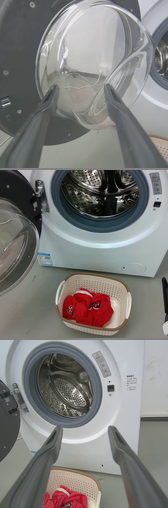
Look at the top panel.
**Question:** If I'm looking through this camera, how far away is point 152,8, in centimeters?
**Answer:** 37.8 cm.

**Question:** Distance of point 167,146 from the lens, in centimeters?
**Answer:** 49.0 cm.

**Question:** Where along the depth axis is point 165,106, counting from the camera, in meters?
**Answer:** 0.521 m.

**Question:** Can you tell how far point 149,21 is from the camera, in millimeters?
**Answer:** 409 mm.

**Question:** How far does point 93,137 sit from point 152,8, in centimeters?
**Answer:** 66.3 cm.

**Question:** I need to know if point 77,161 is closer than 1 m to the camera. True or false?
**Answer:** True.

